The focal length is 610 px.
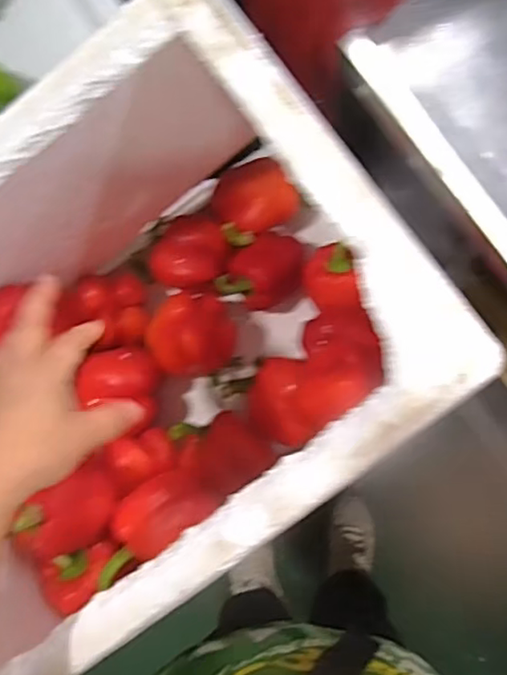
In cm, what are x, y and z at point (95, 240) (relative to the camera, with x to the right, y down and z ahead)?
(-16.2, -10.2, 65.8)

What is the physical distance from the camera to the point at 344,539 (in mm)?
1250

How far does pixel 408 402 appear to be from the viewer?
365mm

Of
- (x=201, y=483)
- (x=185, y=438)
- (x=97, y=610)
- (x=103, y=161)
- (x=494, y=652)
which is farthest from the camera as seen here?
(x=494, y=652)

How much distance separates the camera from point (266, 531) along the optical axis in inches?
15.26

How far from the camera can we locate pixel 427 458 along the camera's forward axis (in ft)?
4.283

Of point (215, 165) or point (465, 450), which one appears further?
point (465, 450)

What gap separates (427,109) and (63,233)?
0.374 meters

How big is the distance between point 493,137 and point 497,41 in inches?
3.88

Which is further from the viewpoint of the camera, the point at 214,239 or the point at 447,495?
the point at 447,495

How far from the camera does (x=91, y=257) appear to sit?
0.689 meters

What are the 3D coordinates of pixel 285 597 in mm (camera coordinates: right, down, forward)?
(66, 516, 1218)

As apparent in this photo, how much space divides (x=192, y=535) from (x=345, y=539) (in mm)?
912

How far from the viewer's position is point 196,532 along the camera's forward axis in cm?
41.3

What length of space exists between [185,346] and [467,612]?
986mm

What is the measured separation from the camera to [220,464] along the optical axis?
643mm

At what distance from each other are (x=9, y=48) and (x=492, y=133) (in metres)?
0.703

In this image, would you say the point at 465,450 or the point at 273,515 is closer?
the point at 273,515

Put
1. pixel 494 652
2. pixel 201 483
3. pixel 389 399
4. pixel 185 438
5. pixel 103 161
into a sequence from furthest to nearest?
pixel 494 652
pixel 185 438
pixel 201 483
pixel 103 161
pixel 389 399

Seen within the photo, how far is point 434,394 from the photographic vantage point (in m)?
0.360

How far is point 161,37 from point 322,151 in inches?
6.23

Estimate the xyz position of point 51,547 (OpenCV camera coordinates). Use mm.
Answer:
(-186, 196, 594)

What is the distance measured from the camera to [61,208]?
594 mm
